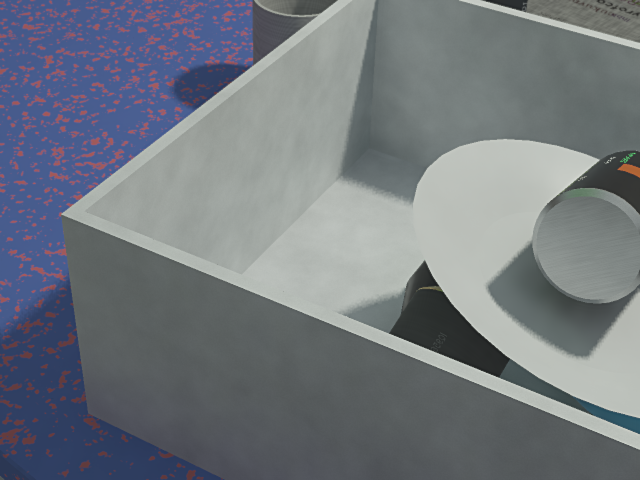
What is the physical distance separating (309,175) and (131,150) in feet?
0.612

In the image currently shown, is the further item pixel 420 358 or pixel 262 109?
pixel 262 109

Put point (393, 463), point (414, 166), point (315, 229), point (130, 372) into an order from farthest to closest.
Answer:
point (414, 166) → point (315, 229) → point (130, 372) → point (393, 463)

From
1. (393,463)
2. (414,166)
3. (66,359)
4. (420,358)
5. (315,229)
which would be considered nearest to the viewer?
(420,358)

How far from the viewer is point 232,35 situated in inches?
48.42

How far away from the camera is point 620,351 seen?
0.734 metres

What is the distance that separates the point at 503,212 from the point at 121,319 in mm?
272

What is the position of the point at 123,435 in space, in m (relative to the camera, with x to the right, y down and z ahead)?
(-0.132, 0.131, 0.781)

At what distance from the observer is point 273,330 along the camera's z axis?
0.648 m

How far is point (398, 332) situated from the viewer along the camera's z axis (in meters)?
0.728

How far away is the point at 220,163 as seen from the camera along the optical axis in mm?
823

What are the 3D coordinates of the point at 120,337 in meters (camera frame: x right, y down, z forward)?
(-0.125, 0.061, 0.728)

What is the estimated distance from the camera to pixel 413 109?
1.011m

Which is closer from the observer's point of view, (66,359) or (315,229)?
(66,359)

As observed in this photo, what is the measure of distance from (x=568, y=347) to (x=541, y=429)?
147 millimetres

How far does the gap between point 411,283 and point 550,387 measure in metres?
0.123

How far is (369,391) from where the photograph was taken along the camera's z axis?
2.080ft

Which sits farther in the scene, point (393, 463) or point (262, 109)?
point (262, 109)

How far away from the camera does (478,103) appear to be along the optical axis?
973mm

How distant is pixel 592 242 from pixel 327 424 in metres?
0.196

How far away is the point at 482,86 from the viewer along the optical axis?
0.962 meters

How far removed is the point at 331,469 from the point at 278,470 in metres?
0.043

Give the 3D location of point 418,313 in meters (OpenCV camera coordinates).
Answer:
(0.062, 0.046, 0.727)
